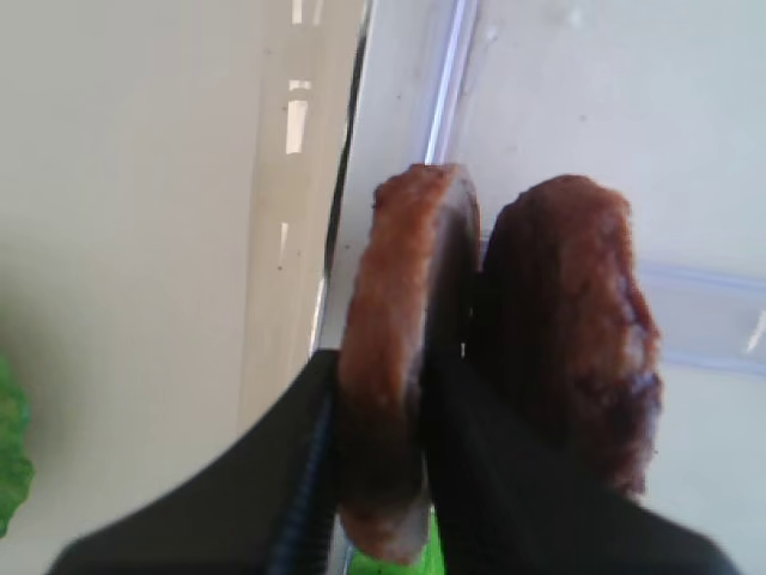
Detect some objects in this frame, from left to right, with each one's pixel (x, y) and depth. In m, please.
green lettuce: [16, 470]; 0.179 m
clear plastic container: [657, 102]; 0.172 m

